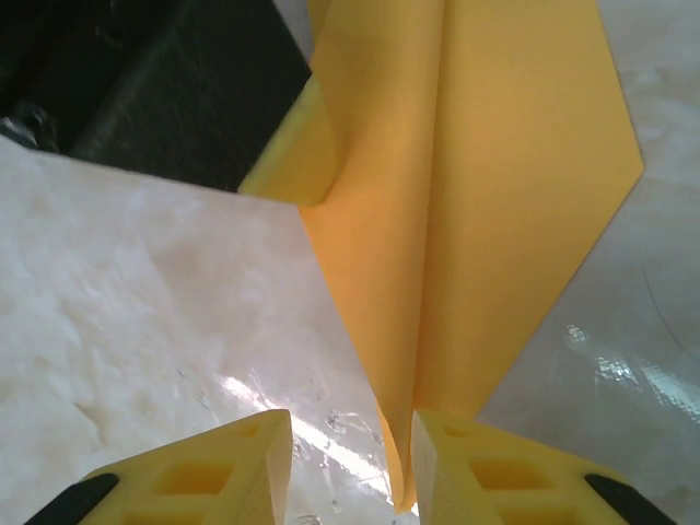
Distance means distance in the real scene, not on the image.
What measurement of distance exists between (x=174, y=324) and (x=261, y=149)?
0.11 metres

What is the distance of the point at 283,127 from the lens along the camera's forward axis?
0.311 feet

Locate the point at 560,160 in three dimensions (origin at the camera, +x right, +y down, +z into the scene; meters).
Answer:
(0.065, -0.033, 0.133)

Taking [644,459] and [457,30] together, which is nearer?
[644,459]

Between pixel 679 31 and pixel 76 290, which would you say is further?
pixel 76 290

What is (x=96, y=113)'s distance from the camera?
77 mm

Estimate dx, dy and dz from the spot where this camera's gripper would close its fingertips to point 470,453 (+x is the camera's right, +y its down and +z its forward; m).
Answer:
(0.019, -0.005, -0.023)

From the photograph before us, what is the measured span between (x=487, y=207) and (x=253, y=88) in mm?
84

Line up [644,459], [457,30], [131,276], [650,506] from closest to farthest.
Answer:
1. [650,506]
2. [644,459]
3. [457,30]
4. [131,276]

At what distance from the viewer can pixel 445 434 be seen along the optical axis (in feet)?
0.25

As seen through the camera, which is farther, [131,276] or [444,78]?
[131,276]

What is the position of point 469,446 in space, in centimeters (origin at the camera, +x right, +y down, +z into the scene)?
(2.0, 3.0, 7.2)

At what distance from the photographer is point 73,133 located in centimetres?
7.8

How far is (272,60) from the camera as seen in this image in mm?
88

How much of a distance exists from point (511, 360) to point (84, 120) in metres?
0.13

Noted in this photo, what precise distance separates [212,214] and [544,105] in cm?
12.8

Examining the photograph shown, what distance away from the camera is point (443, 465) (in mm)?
66

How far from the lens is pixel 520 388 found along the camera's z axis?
0.432ft

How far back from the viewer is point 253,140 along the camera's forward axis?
9.2 cm

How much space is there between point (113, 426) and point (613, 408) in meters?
0.19

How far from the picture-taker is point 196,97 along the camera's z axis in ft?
0.27

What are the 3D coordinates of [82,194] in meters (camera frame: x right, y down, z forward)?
(-0.127, -0.035, 0.203)

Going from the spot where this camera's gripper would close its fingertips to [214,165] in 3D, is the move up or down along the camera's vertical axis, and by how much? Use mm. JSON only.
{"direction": "up", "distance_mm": 57}

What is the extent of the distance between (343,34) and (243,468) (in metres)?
0.15

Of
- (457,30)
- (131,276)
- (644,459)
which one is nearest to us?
(644,459)

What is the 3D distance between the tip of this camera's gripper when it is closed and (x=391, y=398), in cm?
5.0

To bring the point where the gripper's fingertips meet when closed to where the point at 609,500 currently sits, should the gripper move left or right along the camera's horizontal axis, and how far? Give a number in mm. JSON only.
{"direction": "right", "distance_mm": 34}
